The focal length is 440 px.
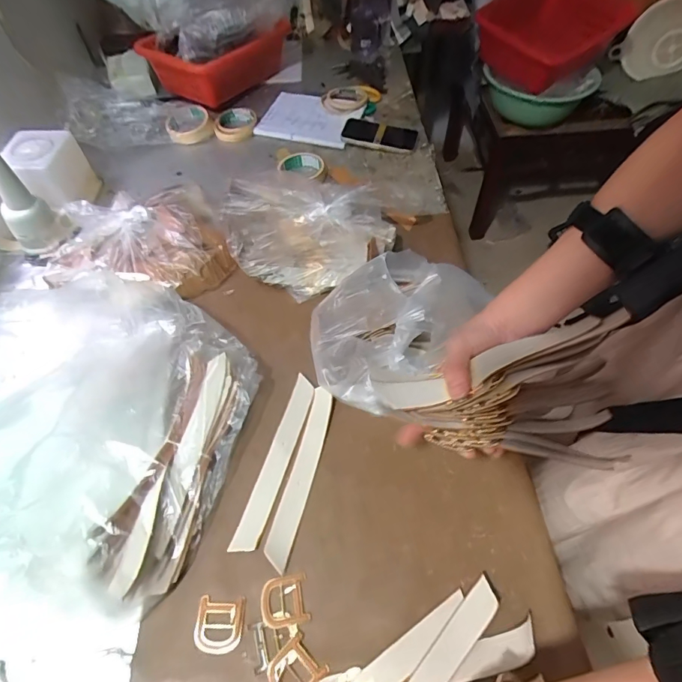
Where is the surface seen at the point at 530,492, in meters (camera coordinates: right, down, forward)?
(0.234, 0.187, 0.544)

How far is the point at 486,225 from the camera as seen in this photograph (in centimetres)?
170.9

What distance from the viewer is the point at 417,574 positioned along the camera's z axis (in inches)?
19.44

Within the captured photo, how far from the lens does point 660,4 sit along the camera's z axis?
1.347m

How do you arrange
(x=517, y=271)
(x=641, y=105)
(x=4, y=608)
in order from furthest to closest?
(x=517, y=271), (x=641, y=105), (x=4, y=608)

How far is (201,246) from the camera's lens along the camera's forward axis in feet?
2.343

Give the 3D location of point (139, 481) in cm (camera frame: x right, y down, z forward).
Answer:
(-23.1, 16.1, 50.5)

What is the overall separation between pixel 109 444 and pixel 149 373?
113mm

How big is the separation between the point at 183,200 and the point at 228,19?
0.450 m

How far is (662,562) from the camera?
0.420m

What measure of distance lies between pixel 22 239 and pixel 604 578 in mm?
994

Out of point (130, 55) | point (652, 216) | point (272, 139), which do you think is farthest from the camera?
point (130, 55)

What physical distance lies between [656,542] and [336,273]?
20.18 inches

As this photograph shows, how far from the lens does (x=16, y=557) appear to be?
0.395 meters

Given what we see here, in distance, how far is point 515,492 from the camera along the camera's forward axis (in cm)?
53.9

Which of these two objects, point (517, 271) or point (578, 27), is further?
point (517, 271)

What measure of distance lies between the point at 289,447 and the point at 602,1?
1629 millimetres

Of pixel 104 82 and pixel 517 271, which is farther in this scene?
pixel 517 271

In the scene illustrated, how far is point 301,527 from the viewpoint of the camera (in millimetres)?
516

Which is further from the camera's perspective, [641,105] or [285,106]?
[641,105]

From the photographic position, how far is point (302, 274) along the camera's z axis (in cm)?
70.2

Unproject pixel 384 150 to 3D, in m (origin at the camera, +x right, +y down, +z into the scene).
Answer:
(0.092, -0.399, 0.924)

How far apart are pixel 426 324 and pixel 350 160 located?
0.530m
